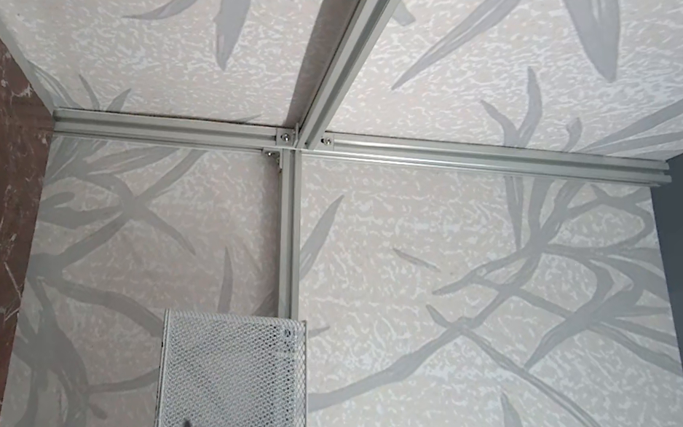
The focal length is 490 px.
### What is the depth value of point (286,102)?
27.7 in

### Please determine how far apart point (609,173) and point (340,280) are.
17.8 in

### Camera distance of point (387,398)?
29.6 in

### Distance to point (609,173) exceeds distance to point (4,401) by how much?
12.1 in

